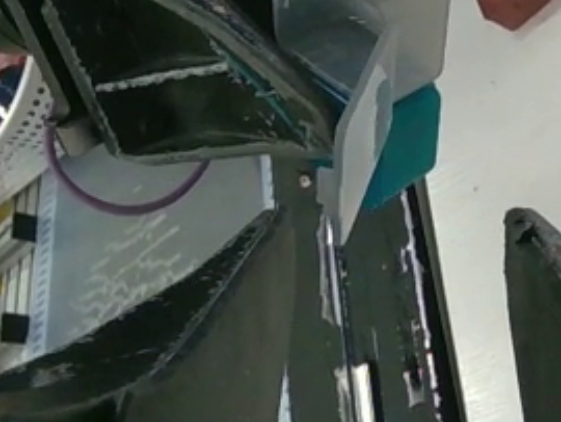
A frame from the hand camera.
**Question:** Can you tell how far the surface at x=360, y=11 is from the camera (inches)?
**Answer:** From the viewpoint of this photo, the surface at x=360, y=11 is 6.3 inches away.

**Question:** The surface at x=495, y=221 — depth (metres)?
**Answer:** The surface at x=495, y=221 lies at roughly 0.407 metres from the camera.

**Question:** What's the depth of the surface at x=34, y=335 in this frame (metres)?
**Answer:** From the viewpoint of this photo, the surface at x=34, y=335 is 0.833 metres away.

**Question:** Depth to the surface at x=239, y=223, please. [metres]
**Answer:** Looking through the camera, the surface at x=239, y=223 is about 0.590 metres away.

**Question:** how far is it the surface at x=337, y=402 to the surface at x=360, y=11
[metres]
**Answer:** The segment joining the surface at x=337, y=402 and the surface at x=360, y=11 has a length of 0.338 metres.

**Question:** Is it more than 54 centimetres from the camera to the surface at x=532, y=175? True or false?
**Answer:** False.

